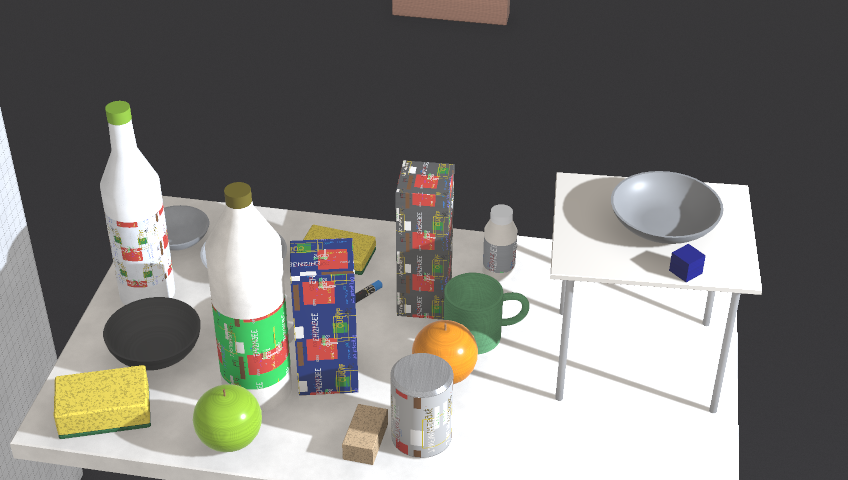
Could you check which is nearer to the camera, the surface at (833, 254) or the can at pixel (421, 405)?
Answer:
The can at pixel (421, 405)
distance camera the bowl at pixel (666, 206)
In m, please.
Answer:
Roughly 1.63 m
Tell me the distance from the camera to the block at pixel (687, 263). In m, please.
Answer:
Roughly 1.51 m
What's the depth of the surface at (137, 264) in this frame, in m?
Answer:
Roughly 1.76 m
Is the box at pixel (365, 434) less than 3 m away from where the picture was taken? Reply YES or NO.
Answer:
YES
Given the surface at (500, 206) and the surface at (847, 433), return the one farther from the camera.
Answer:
The surface at (847, 433)
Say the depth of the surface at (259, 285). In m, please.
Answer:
Roughly 1.54 m
